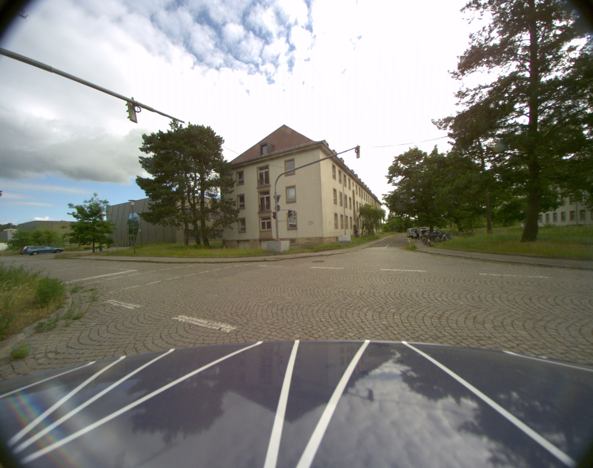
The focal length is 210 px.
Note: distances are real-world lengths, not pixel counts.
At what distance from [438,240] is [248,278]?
66.7 ft

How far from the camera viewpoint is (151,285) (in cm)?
776

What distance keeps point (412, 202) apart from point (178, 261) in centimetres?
2787

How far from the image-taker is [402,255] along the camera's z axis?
45.3 ft

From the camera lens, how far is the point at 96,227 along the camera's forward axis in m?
26.3

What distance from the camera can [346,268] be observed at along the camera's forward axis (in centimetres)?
950

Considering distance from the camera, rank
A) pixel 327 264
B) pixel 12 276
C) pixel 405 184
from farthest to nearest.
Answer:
pixel 405 184, pixel 327 264, pixel 12 276

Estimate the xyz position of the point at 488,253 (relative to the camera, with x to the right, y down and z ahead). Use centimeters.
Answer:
(1071, 96, 1170)

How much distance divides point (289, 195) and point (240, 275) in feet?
64.1

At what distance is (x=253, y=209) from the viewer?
2961 centimetres

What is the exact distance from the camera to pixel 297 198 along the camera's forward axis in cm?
2609

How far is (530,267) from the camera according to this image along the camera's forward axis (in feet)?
27.6

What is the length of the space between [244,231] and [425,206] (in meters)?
24.7

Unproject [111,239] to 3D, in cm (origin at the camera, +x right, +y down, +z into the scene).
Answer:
(-2417, 44, 2710)

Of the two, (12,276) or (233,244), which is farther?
(233,244)

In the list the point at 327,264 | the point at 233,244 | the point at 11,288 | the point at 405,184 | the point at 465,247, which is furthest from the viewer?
the point at 233,244

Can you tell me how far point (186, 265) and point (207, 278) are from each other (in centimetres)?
671

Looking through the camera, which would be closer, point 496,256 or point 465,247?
point 496,256

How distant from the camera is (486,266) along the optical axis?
8956 millimetres

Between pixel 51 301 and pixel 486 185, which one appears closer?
pixel 51 301

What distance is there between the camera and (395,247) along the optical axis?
65.6ft

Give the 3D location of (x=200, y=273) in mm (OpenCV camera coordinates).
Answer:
(-4538, 1750, 9767)

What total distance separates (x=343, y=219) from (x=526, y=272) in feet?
83.2
